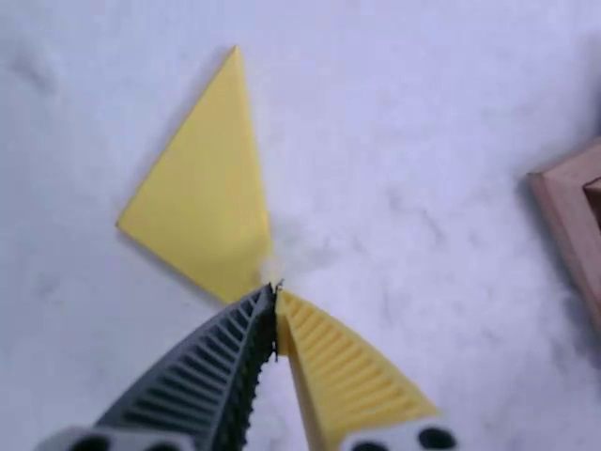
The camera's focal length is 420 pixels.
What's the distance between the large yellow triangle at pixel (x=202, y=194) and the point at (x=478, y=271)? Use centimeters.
approx. 9.7 cm
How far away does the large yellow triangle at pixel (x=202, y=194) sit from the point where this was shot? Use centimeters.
approx. 13.7 cm
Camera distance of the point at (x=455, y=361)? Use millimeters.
approx. 151 mm
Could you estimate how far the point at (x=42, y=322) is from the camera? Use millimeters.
approx. 149 mm
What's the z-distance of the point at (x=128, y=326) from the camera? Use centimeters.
approx. 14.9 cm
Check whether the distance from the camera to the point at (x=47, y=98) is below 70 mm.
no
